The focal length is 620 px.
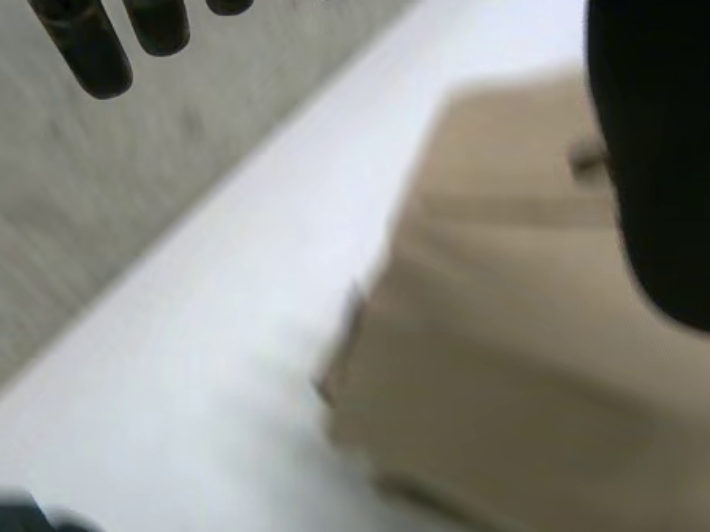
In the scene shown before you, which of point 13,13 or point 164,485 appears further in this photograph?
point 13,13

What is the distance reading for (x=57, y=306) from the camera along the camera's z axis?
0.598m

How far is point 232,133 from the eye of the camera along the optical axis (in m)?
0.692

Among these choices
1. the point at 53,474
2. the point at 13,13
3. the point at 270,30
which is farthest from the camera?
the point at 270,30

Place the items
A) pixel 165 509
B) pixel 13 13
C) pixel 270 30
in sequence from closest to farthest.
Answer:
pixel 165 509, pixel 13 13, pixel 270 30

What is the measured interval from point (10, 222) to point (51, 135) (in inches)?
3.54

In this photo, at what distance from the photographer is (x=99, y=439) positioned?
0.392m

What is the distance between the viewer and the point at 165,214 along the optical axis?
2.150 ft

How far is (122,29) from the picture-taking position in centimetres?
60.6

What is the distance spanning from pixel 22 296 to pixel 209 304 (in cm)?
24.3

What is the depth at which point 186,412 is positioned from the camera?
35.8 centimetres

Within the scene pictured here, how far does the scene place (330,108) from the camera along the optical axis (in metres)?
0.665

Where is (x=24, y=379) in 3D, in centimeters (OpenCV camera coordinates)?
(-30.4, 10.4, 57.1)

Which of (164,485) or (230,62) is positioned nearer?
(164,485)

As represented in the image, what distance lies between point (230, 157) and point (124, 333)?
10.31 inches

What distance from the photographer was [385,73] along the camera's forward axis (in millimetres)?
653

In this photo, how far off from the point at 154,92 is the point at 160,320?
275mm

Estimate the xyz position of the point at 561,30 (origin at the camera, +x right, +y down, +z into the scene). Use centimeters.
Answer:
(15.7, -17.9, 46.5)

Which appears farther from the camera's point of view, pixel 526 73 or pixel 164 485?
pixel 526 73

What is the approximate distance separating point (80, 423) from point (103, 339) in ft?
0.362

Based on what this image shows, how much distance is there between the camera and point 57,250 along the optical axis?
1.946 feet

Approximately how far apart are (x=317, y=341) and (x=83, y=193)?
378 millimetres

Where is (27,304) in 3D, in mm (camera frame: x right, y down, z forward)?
(-308, 36, 582)
